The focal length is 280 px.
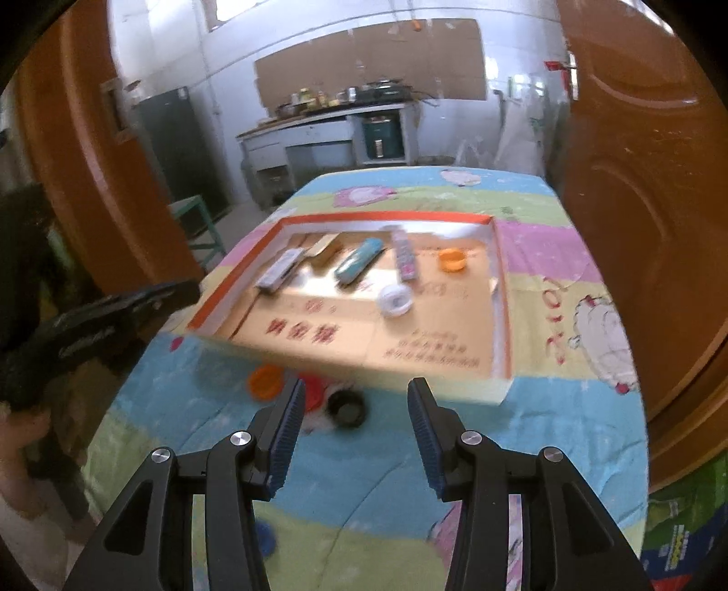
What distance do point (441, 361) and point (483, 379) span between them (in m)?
0.055

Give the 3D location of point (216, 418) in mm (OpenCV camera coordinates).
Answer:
(-126, 94, 212)

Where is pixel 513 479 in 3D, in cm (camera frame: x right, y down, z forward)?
(4.5, 4.9, 6.2)

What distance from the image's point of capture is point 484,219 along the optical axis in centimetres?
30.4

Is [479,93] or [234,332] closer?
[234,332]

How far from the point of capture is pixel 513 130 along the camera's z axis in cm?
101.7

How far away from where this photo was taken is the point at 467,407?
0.598 feet

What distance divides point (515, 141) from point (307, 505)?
152.2cm

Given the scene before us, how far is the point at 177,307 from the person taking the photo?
15.9 centimetres

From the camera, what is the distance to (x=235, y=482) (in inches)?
2.25

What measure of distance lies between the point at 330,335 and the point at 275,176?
6.675 ft

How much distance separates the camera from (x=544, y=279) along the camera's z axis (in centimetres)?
25.8

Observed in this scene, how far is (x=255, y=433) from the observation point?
8.1 cm

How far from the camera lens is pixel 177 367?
26.0 centimetres

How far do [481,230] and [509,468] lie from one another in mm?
306

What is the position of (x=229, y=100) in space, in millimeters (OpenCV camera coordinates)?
(-1220, -1971, 1864)

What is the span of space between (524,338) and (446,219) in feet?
0.587

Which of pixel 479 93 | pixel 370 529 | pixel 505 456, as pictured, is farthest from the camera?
pixel 479 93

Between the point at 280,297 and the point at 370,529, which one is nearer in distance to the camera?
the point at 370,529

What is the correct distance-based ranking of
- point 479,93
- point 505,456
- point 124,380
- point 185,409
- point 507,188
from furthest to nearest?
point 479,93 → point 507,188 → point 124,380 → point 185,409 → point 505,456

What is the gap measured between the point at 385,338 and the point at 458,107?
1.988m

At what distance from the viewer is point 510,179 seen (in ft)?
1.549

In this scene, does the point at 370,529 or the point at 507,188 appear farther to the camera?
the point at 507,188
